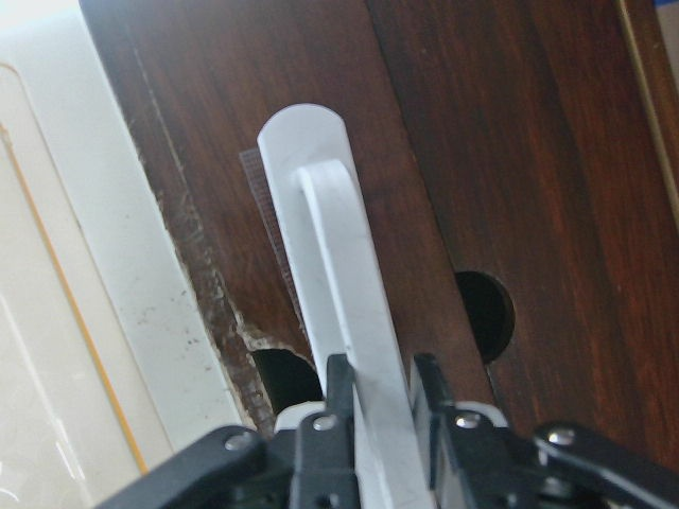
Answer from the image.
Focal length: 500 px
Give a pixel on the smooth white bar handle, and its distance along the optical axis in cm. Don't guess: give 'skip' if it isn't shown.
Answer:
<329, 244>, 14.7 cm
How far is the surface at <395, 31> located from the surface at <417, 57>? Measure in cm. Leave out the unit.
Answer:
1.2
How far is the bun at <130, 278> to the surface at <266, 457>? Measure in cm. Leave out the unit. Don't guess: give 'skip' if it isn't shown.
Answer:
skip
